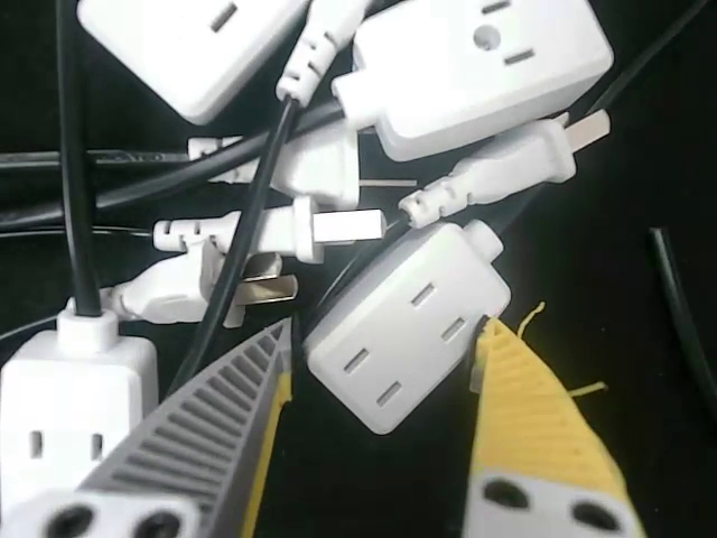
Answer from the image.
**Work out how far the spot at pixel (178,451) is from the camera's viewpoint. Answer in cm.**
Looks like 9 cm.

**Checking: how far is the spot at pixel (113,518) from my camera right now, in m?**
Around 0.07 m.

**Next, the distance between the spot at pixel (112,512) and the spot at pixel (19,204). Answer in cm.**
About 8 cm apart.

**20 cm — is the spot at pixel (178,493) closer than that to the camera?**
Yes.

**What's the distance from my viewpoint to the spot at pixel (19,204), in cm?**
That's 12 cm.

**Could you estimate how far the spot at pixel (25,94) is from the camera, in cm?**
It's roughly 12 cm from the lens.

